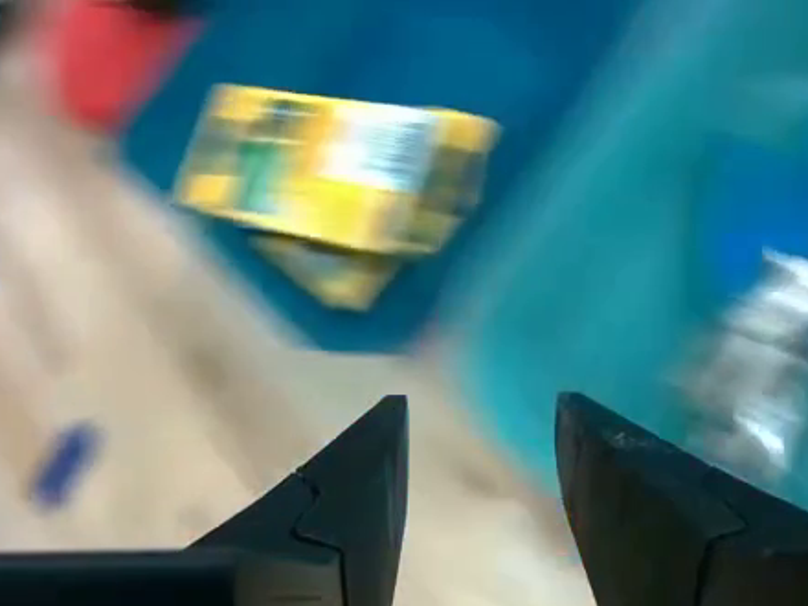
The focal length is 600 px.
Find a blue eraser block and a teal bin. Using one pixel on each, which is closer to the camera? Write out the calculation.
Blue eraser block: at (74, 448), depth ≈ 34.1 cm
Teal bin: at (779, 72), depth ≈ 24.6 cm
Compare the depths: 24.6 < 34.1
Closer to the camera: teal bin
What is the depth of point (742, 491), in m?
0.07
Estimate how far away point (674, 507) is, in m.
0.07
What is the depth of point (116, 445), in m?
0.33
